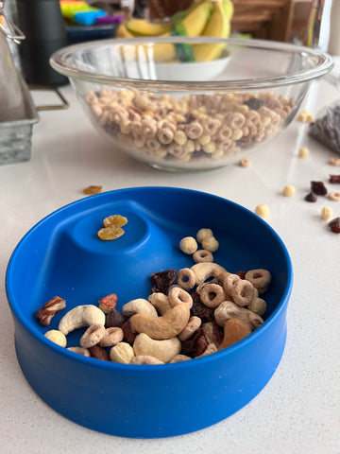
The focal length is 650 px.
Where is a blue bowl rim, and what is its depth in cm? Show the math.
Pixel: (147, 368)
Endpoints: (8, 294), (292, 286)
Size in the image = √((292 - 8)² + (294 - 286)²) = 284 px
Actual size ≈ 16.0 cm
Distance = focal length × actual size / size in the image = 650 × 16.0 / 284 = 36.6 cm
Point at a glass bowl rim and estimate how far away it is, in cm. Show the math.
Pixel: (177, 84)
Endpoints: (49, 61), (332, 64)
Size in the image = √((332 - 49)² + (64 - 61)²) = 283 px
Actual size ≈ 24.0 cm
Distance = focal length × actual size / size in the image = 650 × 24.0 / 283 = 55.1 cm
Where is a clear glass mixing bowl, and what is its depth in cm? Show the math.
Pixel: (189, 94)
Endpoints: (76, 91), (305, 94)
Size in the image = √((305 - 76)² + (94 - 91)²) = 229 px
Actual size ≈ 20.8 cm
Distance = focal length × actual size / size in the image = 650 × 20.8 / 229 = 59.0 cm
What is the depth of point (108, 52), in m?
0.730
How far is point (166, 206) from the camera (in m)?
0.520
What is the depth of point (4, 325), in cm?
44.0
